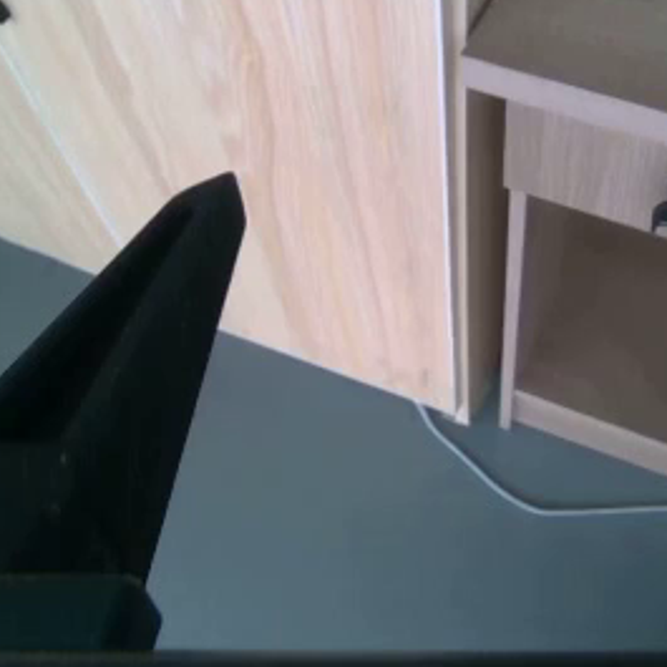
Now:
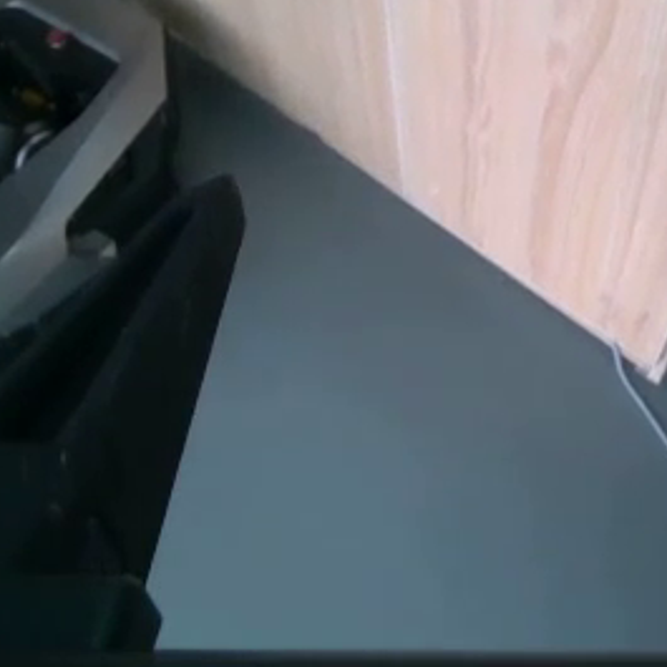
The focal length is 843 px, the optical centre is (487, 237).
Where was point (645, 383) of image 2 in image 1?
[455, 427]
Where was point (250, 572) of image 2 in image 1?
out of view
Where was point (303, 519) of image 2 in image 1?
out of view
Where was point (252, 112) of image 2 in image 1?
out of view
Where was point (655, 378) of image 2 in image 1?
[463, 420]
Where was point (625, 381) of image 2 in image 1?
[435, 430]
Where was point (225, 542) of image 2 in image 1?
out of view
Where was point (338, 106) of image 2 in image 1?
[51, 229]
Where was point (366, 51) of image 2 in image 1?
[50, 172]
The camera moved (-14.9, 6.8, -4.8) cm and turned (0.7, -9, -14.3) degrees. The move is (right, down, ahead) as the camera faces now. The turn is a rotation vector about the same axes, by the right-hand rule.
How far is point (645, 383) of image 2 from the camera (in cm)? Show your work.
Same point in image 1: (455, 427)
Lens distortion: small
With the camera's turn undone = (455, 427) rotated by (-0.7, 9, 14.3) degrees = (539, 441)
Parallax in x = 539 - 645 = -106 px
Pixels from centre = 539 - 487 = 52 px
Depth = (focal length × move right - pixels from centre × move ahead) / parallax = (843 × (-14.9) - 52 × (-4.8)) / (-106) = (-12560.7 - (-249.6)) / (-106) = -12311.1 / (-106) = 116.1 cm
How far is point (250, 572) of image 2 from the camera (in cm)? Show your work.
Same point in image 1: out of view, so can't triangulate
Depth ≈ 100.6 cm
